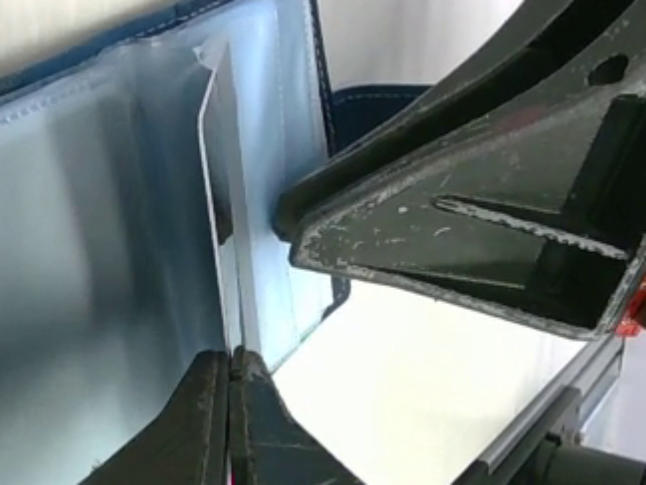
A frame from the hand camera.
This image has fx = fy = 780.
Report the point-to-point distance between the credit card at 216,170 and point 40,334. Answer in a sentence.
The distance of the credit card at 216,170 from point 40,334 is about 0.050 meters.
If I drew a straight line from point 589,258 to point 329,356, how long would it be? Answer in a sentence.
The direct distance between point 589,258 and point 329,356 works out to 0.088 meters.
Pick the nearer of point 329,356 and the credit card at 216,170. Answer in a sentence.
Between point 329,356 and the credit card at 216,170, the one more in the foreground is the credit card at 216,170.
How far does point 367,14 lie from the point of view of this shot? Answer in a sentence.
The camera is separated from point 367,14 by 0.241 meters.
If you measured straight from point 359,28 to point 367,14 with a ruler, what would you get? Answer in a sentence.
The Euclidean distance from point 359,28 to point 367,14 measures 0.006 meters.
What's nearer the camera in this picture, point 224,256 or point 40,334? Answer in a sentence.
Of point 224,256 and point 40,334, nearest the camera position is point 40,334.
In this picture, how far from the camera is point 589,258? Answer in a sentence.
As far as I can tell, point 589,258 is 0.202 meters from the camera.
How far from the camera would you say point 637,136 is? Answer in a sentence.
Along the camera's viewing axis, point 637,136 is 0.193 meters out.
